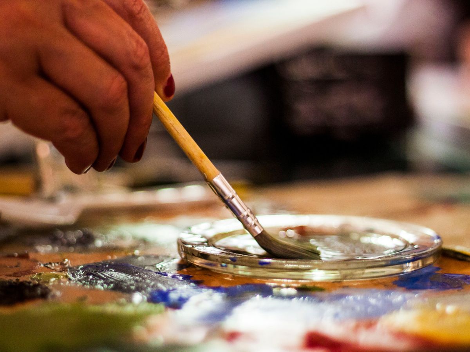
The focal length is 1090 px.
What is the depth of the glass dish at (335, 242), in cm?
42.4
